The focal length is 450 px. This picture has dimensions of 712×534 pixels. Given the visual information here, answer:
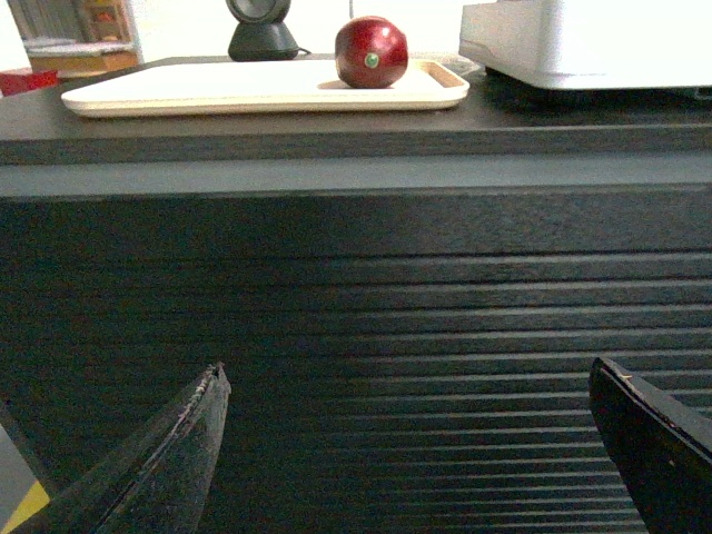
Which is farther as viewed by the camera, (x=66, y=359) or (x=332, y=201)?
(x=66, y=359)

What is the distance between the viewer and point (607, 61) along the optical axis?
283 millimetres

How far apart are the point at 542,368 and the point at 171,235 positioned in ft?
0.957

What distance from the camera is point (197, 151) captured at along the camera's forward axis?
27.8cm

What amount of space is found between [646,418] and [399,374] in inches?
11.12

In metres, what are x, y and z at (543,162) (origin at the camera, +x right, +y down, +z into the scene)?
(0.109, -0.071, 0.276)

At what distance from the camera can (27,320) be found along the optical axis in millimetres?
334

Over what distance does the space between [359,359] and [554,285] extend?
0.153 meters

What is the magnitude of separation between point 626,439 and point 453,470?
1.183 feet

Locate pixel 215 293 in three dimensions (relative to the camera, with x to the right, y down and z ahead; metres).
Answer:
(-0.109, 0.011, 0.321)

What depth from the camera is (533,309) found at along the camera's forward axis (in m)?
0.324

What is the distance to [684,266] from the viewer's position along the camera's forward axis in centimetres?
30.6

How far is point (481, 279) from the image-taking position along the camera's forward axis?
311 millimetres

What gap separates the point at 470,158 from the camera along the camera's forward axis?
0.275 m

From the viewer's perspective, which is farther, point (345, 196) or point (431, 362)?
point (431, 362)

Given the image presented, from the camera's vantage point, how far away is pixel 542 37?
287 millimetres

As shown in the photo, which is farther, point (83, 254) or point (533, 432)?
point (533, 432)

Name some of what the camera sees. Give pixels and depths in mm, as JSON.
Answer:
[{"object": "mango", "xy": [372, 50], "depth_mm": 339}, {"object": "dark rounded stand", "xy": [260, 32], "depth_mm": 584}]
